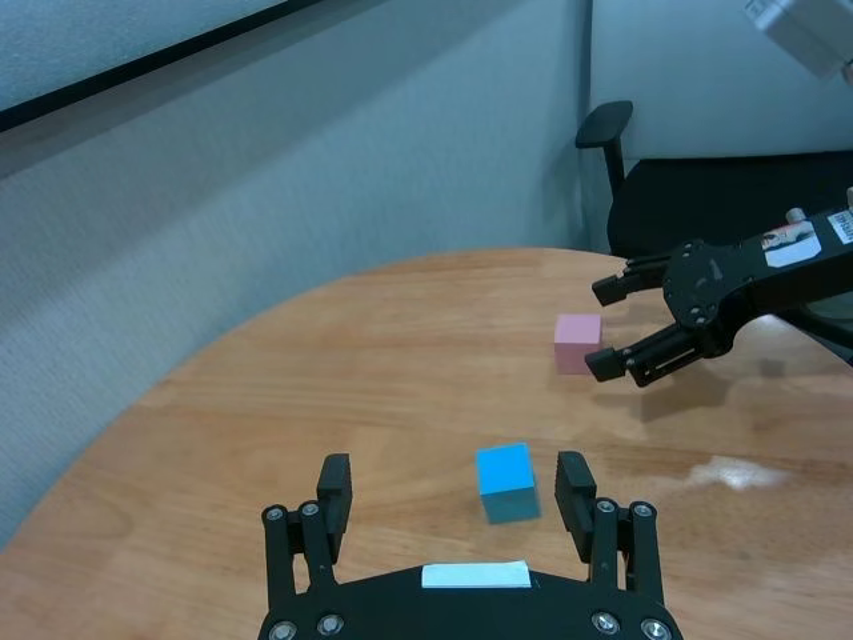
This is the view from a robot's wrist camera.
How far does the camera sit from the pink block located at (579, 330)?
0.361 m
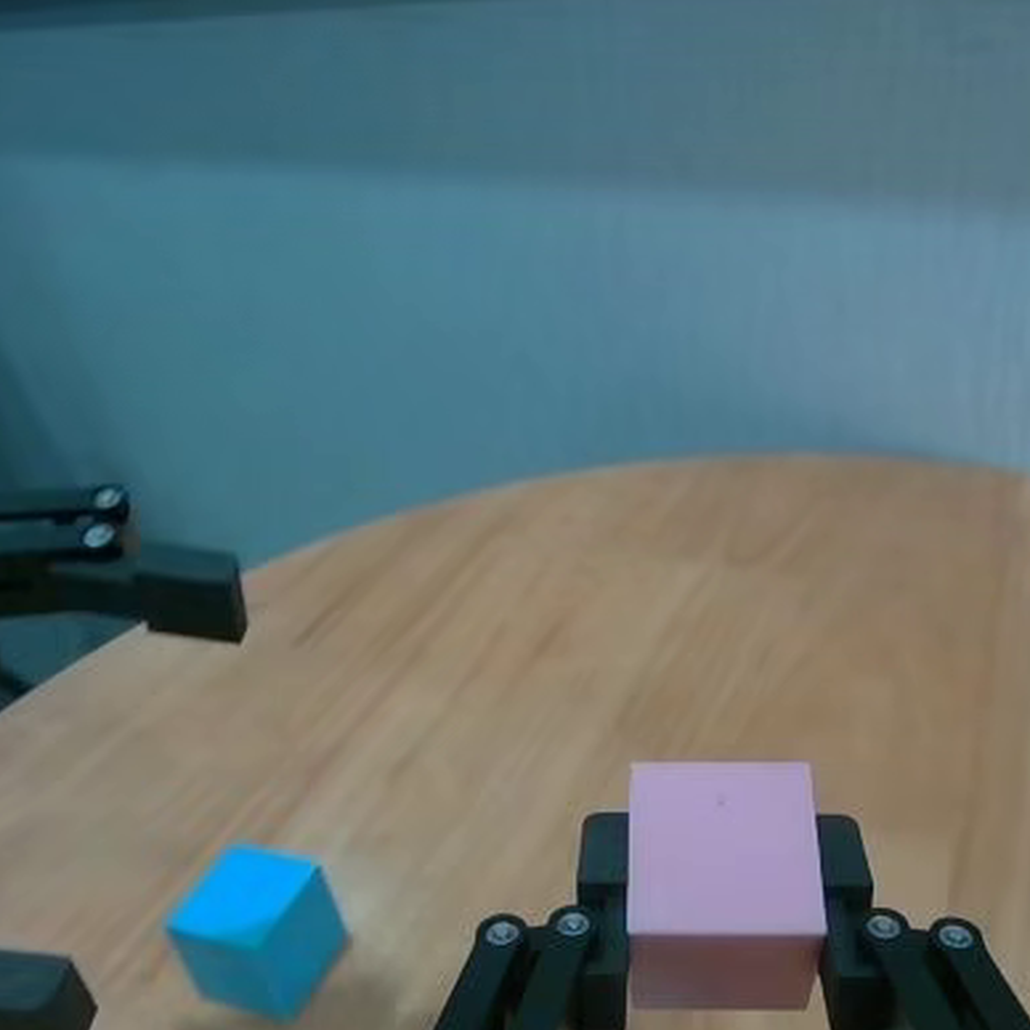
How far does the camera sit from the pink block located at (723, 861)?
0.150 m
